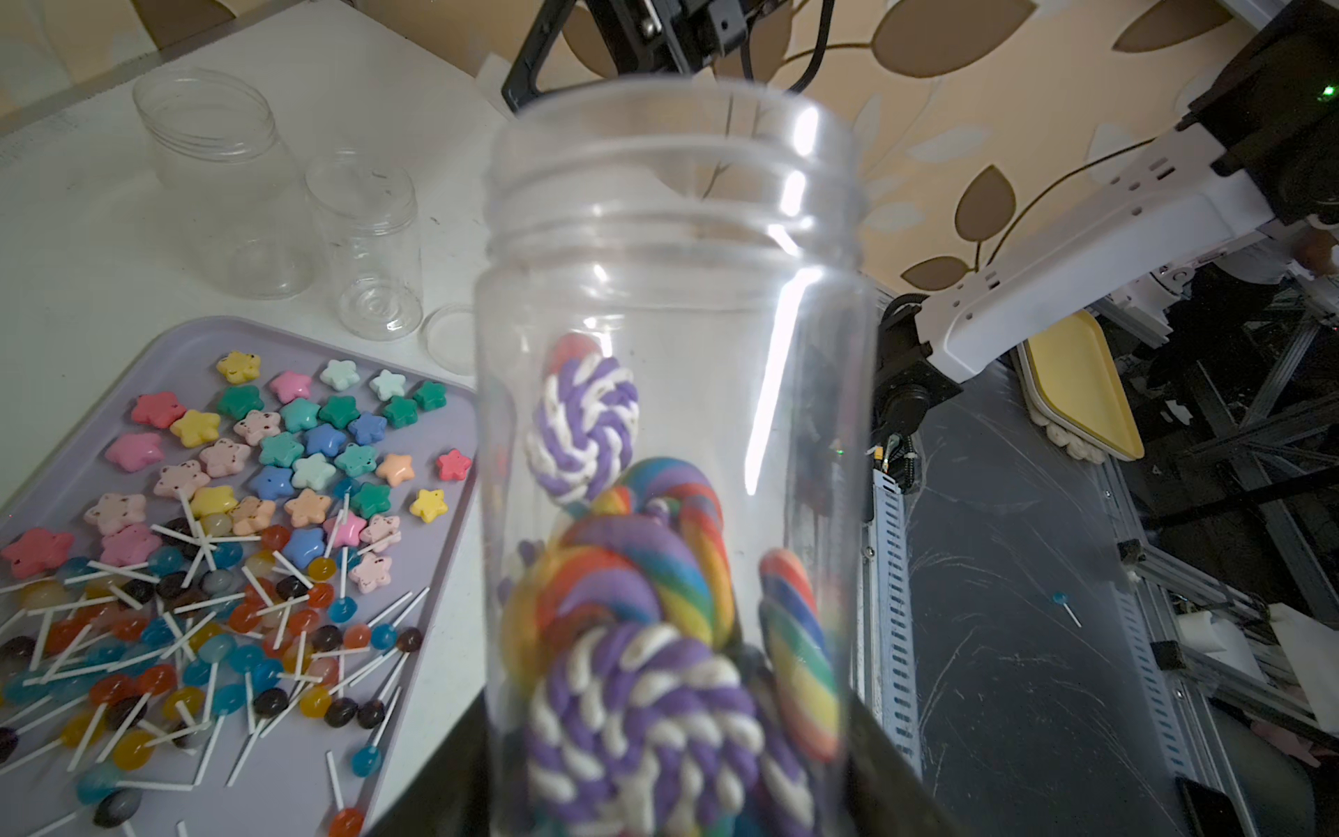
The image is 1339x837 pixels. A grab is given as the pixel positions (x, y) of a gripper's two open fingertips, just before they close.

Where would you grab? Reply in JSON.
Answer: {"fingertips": [[293, 220], [432, 225]]}

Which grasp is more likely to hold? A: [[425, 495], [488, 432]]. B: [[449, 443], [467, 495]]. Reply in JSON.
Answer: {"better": "B", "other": "blocked"}

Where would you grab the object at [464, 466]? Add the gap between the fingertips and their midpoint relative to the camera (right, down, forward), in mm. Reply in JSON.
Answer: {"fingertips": [[448, 439], [460, 500]], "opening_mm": 48, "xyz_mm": [-162, 37, 354]}

